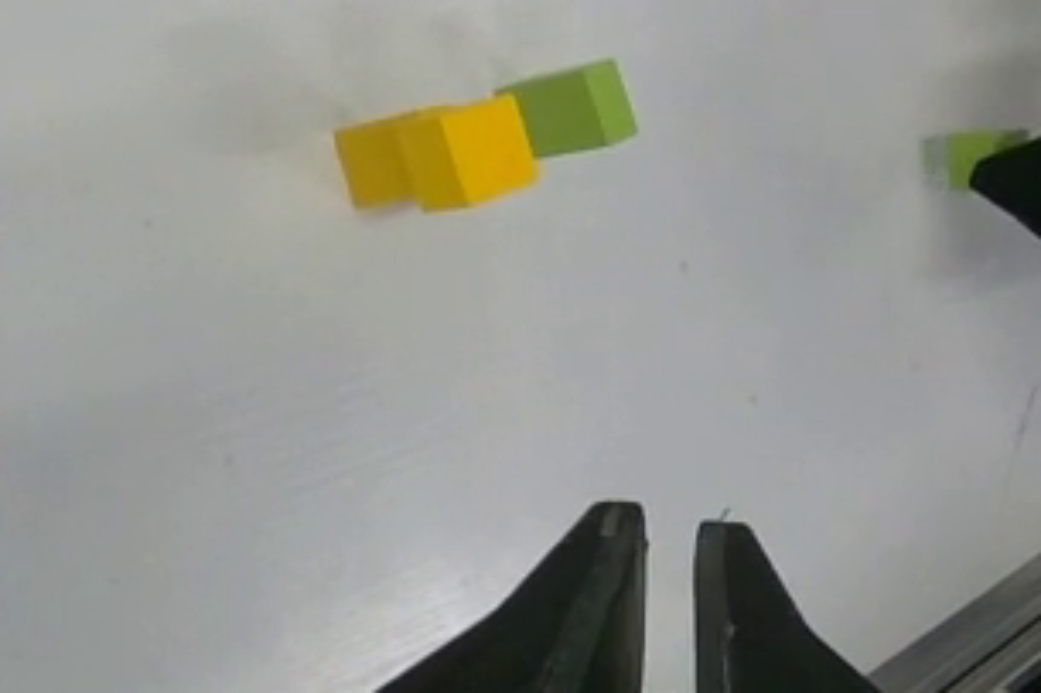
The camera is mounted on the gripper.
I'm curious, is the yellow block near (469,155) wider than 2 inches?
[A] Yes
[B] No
[B] No

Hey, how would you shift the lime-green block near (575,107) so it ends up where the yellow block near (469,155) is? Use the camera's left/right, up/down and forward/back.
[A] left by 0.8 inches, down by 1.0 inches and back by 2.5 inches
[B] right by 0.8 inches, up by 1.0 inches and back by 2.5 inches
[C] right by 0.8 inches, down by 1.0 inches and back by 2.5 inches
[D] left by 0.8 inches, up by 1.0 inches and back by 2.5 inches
[A] left by 0.8 inches, down by 1.0 inches and back by 2.5 inches

